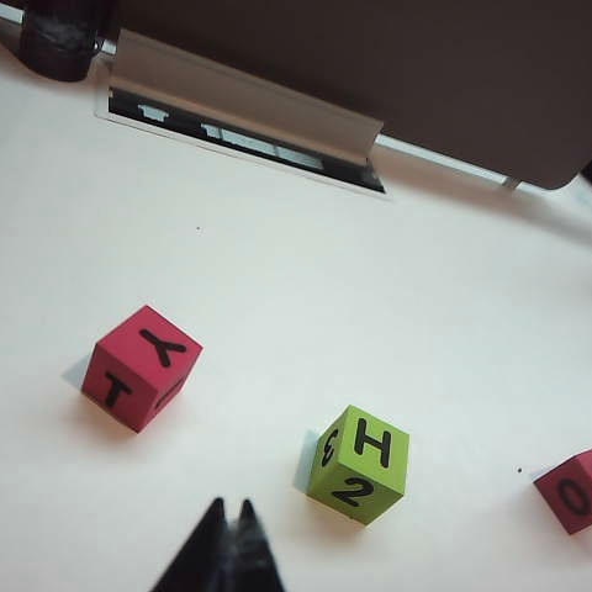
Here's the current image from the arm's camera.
Moving leftward in the image from the lime green block located at [358, 474], is the gripper heading toward or away from the pinkish-red block located at [142, 363]?
=> toward
If only the gripper can be moved, which way, right or left, should it go in the camera image to line up with the lime green block located at [358, 474]?
=> right
